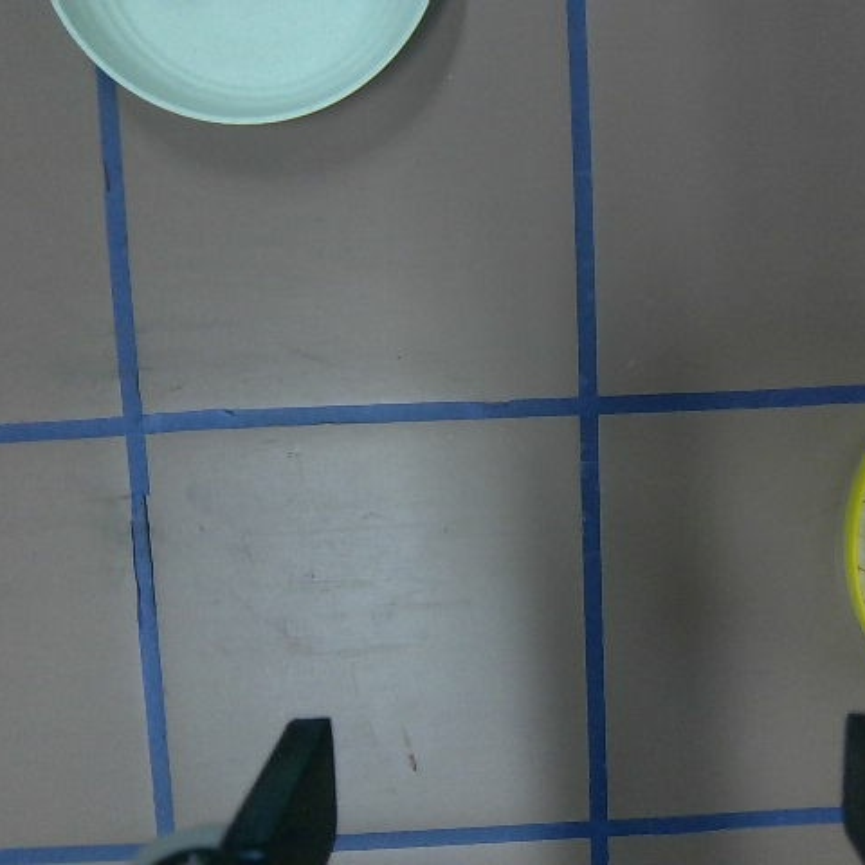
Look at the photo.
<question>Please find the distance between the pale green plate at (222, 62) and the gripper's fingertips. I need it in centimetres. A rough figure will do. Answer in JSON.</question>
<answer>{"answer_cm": 39}</answer>
